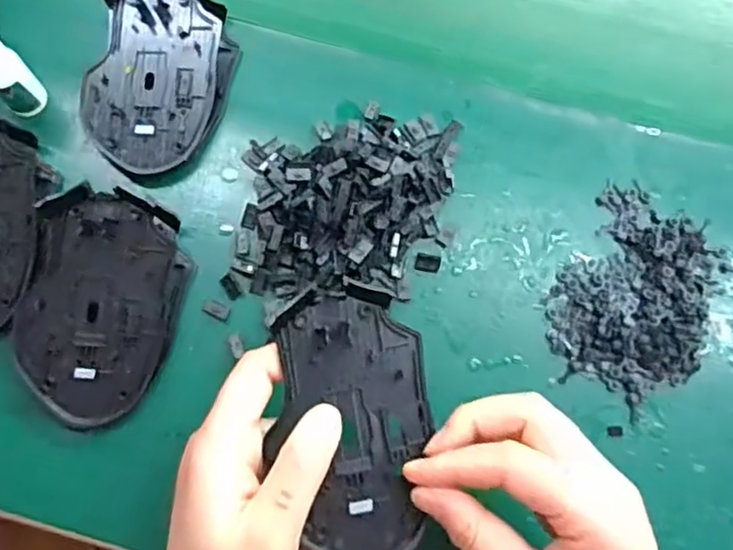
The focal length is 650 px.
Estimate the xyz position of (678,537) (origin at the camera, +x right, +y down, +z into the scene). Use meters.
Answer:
(0.155, 0.127, 0.359)

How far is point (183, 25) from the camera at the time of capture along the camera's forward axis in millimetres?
366

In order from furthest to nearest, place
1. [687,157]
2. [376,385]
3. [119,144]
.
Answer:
[687,157], [119,144], [376,385]

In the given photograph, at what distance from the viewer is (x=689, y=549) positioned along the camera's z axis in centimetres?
35.8

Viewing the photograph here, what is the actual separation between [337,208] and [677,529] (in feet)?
0.77

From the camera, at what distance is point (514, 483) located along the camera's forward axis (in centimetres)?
27.4

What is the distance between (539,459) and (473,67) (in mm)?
242

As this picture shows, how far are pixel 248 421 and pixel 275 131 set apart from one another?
172 mm

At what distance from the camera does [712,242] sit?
1.278ft

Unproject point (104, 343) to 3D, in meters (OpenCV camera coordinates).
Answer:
(-0.134, 0.032, 0.335)

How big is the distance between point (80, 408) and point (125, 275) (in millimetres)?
68

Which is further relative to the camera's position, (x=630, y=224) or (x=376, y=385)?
(x=630, y=224)

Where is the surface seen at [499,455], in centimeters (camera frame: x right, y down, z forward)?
(5.2, 7.0, 28.1)

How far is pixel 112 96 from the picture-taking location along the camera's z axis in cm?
36.0

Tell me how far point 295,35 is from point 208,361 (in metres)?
0.21

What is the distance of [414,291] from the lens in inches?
14.53

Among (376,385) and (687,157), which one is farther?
(687,157)

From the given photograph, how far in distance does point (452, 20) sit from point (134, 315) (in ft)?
0.90

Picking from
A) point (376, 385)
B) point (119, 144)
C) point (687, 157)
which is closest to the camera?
point (376, 385)

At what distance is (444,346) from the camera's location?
367 mm

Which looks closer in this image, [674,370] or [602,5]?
[674,370]

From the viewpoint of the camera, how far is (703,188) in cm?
40.0

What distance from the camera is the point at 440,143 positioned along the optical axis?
15.16 inches
